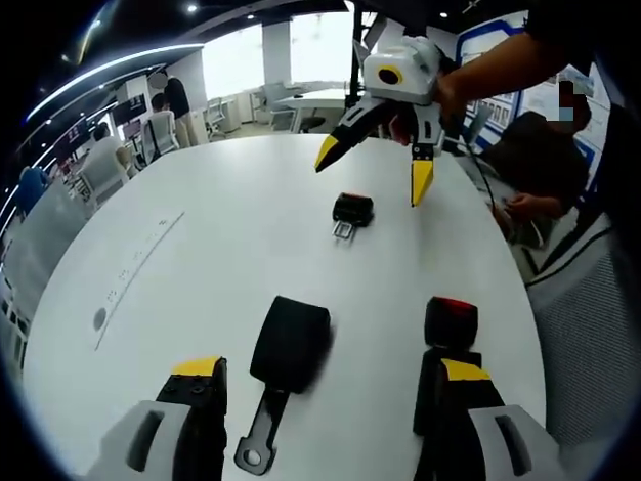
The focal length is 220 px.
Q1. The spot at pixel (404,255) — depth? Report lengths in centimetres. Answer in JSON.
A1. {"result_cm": 24.7}

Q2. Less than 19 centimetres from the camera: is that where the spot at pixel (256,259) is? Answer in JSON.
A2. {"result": false}

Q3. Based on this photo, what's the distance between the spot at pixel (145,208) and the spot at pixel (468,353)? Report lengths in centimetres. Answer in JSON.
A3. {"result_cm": 62.2}

